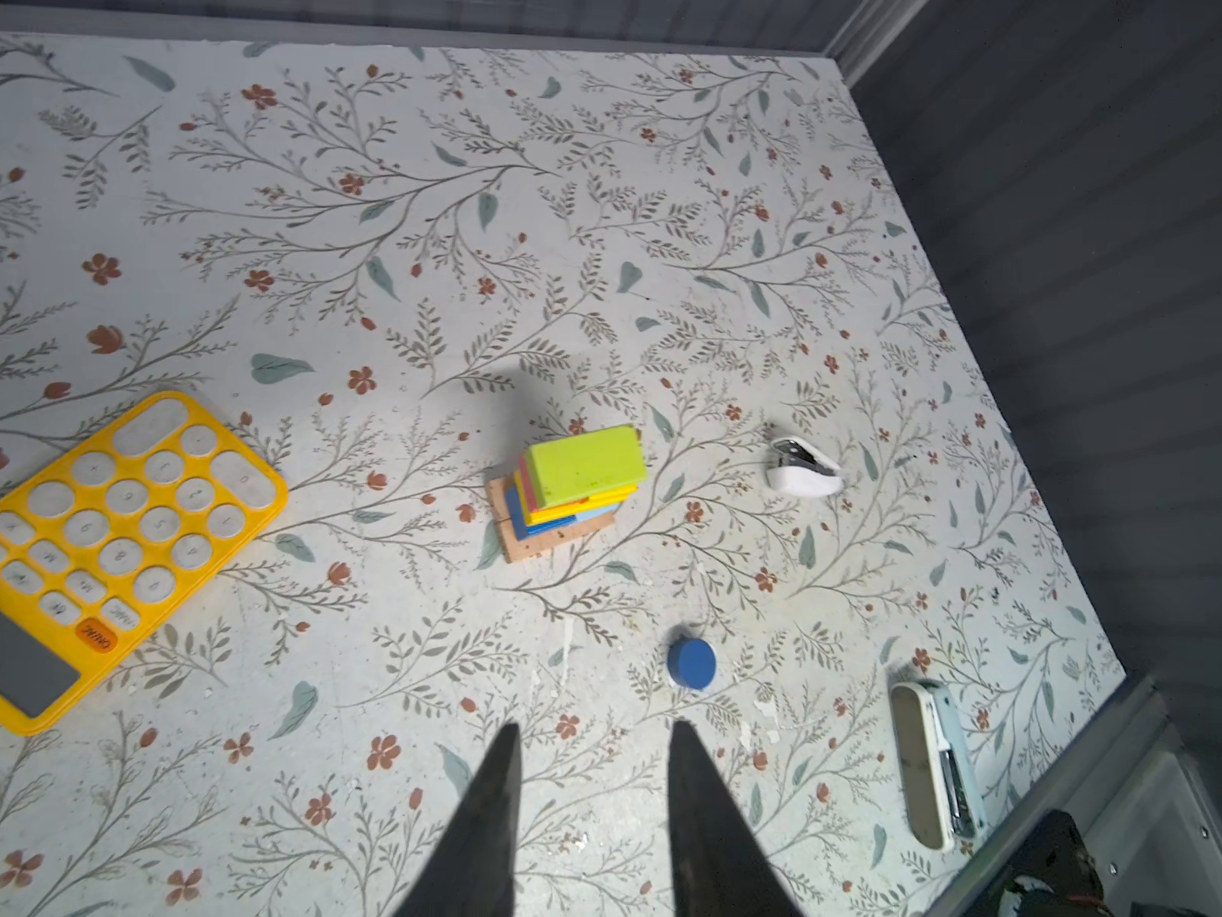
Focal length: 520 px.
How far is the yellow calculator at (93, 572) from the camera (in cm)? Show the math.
Actual size ≈ 8.8 cm
Edges: (17, 488), (150, 636)
Size in pixels = sqrt((150 - 17)^2 + (636 - 488)^2) = 199 px
Distance = focal length * actual size / size in pixels = 520 * 8.8 / 199 = 23.0 cm
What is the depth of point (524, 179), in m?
0.403
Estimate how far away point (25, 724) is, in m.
0.220
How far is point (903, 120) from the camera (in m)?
0.609
